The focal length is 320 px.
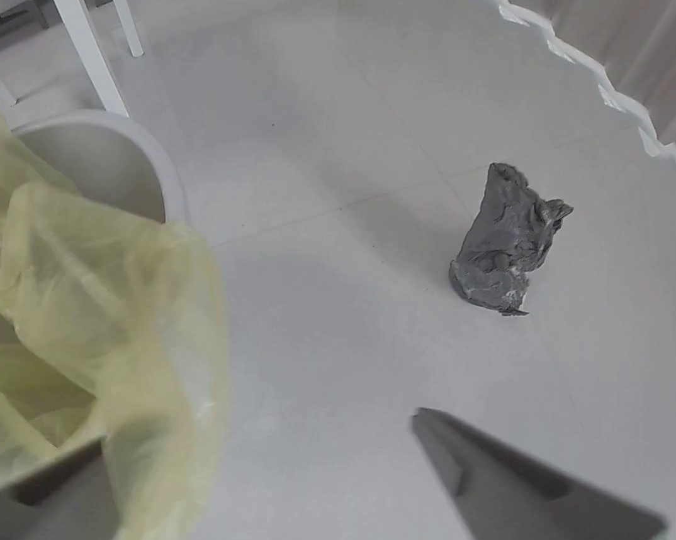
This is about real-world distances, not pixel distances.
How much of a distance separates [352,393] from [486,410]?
15.9cm

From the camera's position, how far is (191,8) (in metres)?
0.667

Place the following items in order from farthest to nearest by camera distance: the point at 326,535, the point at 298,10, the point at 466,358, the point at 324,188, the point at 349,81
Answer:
the point at 298,10, the point at 349,81, the point at 324,188, the point at 466,358, the point at 326,535

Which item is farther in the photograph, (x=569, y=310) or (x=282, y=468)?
(x=569, y=310)

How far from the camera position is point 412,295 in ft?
1.302

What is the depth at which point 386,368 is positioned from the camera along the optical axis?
0.358m

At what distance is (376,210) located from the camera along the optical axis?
0.441 metres

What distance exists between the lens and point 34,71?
0.526 metres

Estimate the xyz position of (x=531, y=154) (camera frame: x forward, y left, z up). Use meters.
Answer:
(0.534, -0.358, 0.202)

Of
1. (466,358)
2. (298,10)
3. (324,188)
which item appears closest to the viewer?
(466,358)

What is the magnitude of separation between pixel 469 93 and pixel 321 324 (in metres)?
0.552

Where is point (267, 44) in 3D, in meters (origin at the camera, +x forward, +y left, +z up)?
(0.599, 0.140, 0.491)

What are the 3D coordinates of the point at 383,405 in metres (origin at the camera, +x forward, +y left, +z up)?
(0.341, -0.051, -0.146)

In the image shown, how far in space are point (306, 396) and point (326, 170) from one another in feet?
1.013

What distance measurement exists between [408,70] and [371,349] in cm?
56.2

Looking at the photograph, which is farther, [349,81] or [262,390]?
[349,81]

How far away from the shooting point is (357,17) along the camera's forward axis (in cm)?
68.9

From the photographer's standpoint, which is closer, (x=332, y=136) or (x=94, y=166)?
(x=94, y=166)

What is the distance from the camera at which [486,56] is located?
672mm

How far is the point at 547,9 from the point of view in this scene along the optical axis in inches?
30.31

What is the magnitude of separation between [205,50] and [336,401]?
2.361 feet

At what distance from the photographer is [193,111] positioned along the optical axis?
491 millimetres

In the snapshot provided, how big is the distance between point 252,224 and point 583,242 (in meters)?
0.515
